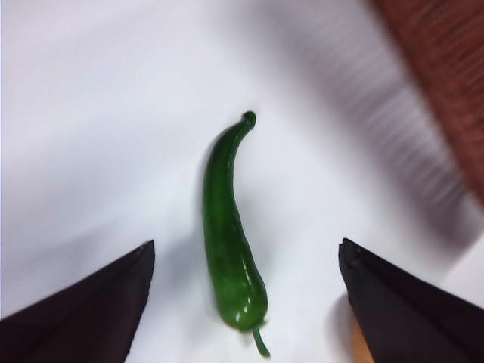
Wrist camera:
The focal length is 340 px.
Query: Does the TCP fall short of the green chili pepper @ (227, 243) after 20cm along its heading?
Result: No.
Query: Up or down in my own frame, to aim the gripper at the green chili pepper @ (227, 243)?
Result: It's down.
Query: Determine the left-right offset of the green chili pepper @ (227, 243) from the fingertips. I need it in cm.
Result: 1.3cm left or so.
